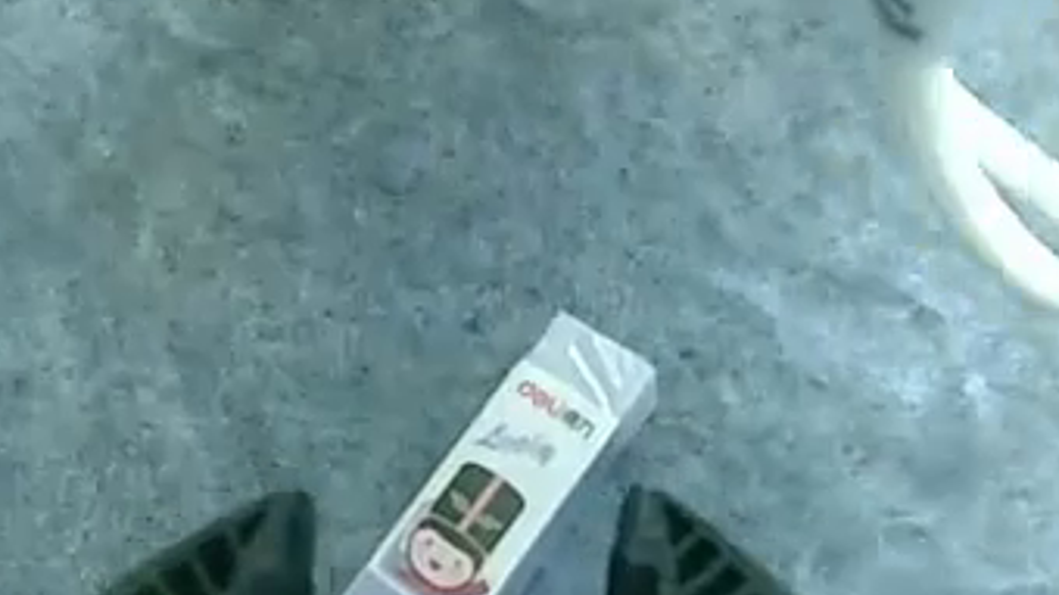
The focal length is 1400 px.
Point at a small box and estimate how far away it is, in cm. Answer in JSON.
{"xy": [506, 471], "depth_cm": 17.8}
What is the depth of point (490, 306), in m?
0.204
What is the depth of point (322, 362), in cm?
20.5
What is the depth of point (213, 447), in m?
0.202
